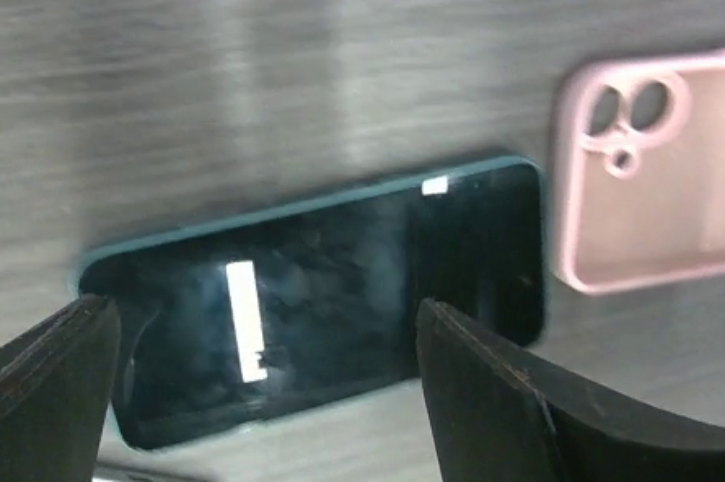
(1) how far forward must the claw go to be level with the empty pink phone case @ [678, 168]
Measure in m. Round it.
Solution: 0.07
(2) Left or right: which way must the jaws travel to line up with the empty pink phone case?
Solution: right
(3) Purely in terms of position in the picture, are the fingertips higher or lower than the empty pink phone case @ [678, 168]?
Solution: lower
